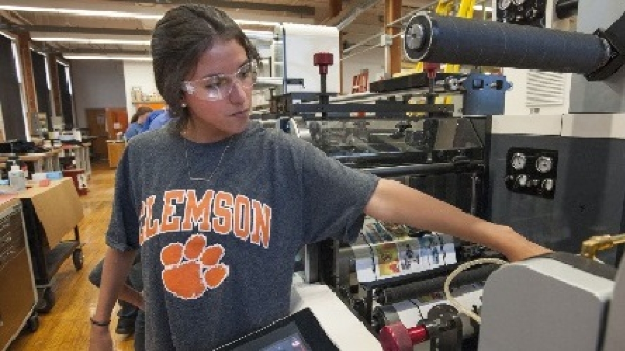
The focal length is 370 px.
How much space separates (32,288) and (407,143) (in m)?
2.52

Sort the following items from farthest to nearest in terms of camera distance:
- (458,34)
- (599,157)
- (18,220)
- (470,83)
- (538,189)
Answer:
(18,220), (470,83), (538,189), (599,157), (458,34)

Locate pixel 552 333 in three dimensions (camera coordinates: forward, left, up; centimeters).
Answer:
(29, -19, -12)

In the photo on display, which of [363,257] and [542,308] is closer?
[542,308]

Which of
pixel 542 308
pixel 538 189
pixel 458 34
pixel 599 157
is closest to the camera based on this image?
pixel 542 308

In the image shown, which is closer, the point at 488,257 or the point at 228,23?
the point at 228,23

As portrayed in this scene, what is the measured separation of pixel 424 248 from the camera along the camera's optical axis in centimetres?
109

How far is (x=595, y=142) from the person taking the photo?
79 centimetres

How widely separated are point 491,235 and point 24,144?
5856 mm

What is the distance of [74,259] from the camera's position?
3.33 m

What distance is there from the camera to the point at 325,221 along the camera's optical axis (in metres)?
0.83

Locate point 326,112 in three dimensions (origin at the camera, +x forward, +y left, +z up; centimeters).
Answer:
(107, -4, 18)

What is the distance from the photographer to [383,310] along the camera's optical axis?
38.2 inches

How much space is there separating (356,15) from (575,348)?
525 cm

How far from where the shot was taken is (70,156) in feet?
22.1

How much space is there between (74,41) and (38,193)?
7184 millimetres

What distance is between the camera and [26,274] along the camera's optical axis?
228 centimetres

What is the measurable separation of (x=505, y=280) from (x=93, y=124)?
544 inches

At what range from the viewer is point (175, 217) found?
0.80 meters

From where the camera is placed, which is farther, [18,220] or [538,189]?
[18,220]

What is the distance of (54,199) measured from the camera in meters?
2.83

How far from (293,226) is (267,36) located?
120 centimetres

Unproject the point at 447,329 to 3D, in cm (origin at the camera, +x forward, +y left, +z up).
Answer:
(78, -29, -33)
